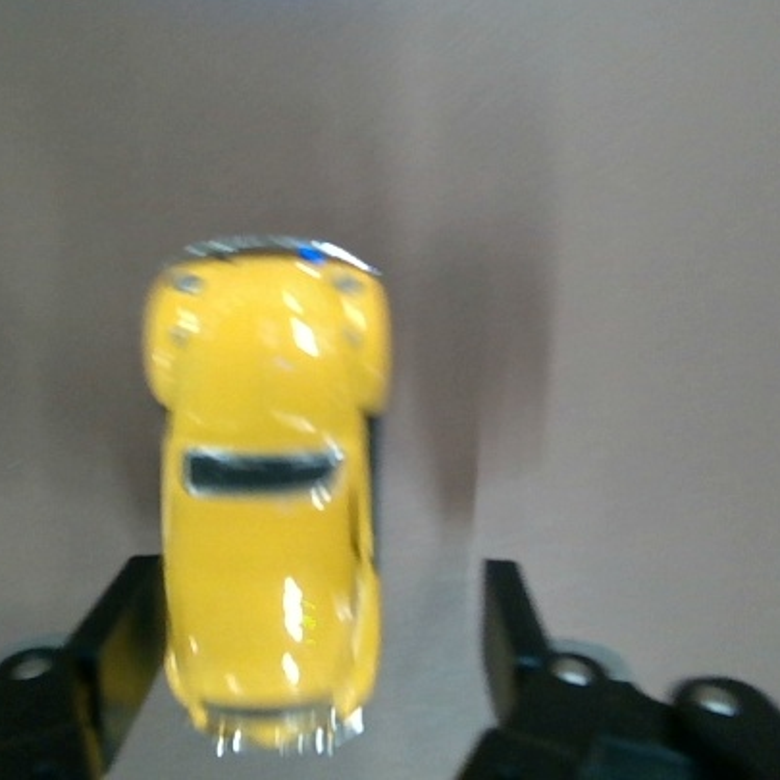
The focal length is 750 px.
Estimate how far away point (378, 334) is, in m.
0.14
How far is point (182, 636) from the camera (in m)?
0.13
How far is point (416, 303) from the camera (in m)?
0.16
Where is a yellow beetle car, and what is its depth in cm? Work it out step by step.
Location: (264, 328)
Edge pixels: (162, 494), (374, 494)
Size in the image = 374 - 162 = 212 px
True size ≈ 3.8 cm
Distance from the camera = focal length × true size / size in the image = 750 × 3.8 / 212 = 13.4 cm
